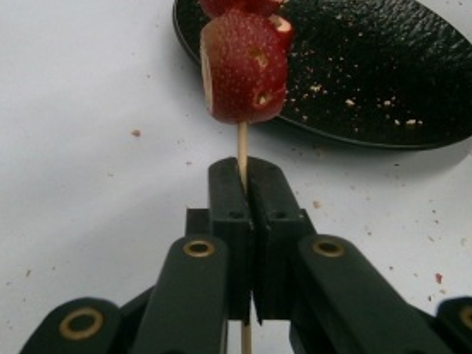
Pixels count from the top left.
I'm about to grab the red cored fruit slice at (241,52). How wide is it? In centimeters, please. about 2.0 cm
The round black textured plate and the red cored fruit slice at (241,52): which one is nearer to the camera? the red cored fruit slice
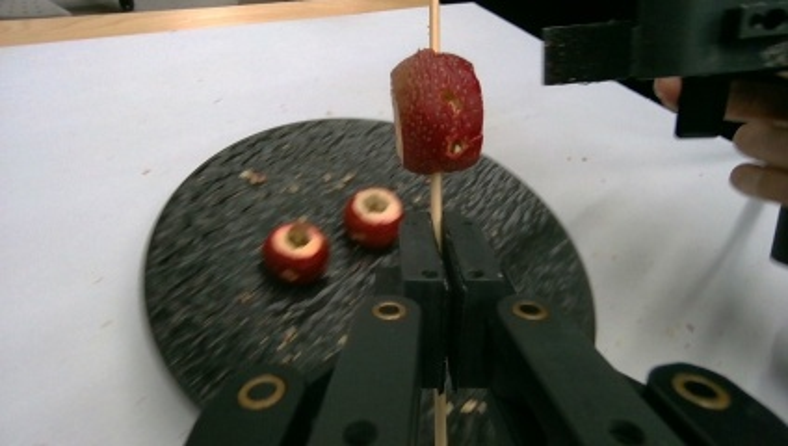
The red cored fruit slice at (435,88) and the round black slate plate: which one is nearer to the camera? the red cored fruit slice
